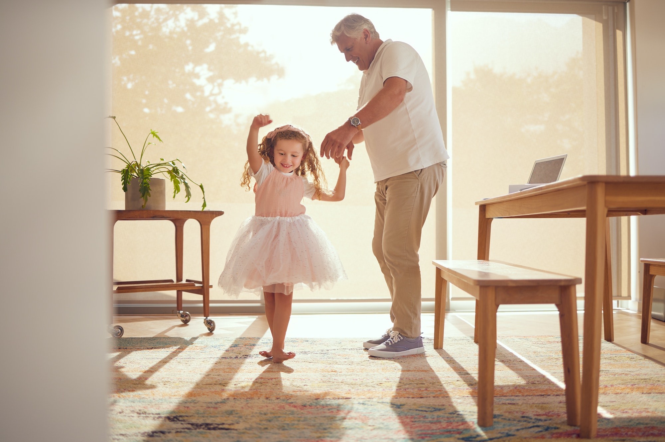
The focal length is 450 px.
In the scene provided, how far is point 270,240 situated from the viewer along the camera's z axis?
180 cm

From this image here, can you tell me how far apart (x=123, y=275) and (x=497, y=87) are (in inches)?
113

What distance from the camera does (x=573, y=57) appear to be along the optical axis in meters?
3.20

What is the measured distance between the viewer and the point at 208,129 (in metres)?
3.08

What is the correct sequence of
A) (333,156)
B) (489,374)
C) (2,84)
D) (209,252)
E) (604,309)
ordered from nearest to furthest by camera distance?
(2,84)
(489,374)
(333,156)
(604,309)
(209,252)

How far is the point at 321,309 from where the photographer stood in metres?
3.11

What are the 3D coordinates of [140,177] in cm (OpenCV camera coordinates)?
(-102, -23, 241)

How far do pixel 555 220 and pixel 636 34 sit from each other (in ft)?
4.53

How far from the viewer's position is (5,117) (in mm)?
466

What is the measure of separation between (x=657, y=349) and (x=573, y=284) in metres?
1.26

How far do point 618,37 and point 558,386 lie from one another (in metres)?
2.84

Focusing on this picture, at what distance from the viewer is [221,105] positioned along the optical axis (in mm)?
3078

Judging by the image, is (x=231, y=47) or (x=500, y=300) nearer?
(x=500, y=300)

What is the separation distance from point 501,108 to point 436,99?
0.47 m

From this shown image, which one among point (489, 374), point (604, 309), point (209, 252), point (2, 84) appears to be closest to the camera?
point (2, 84)

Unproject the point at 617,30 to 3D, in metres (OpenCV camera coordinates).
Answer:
(2.02, -1.36, 3.23)

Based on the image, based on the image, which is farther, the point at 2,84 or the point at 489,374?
the point at 489,374

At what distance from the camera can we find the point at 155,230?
3.07 meters

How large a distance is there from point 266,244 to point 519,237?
2.12 meters

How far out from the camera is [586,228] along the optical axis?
1.12 m

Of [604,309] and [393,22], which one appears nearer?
[604,309]

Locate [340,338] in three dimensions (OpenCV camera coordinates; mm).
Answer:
(42, 585, 2258)

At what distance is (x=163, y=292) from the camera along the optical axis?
3.09 m
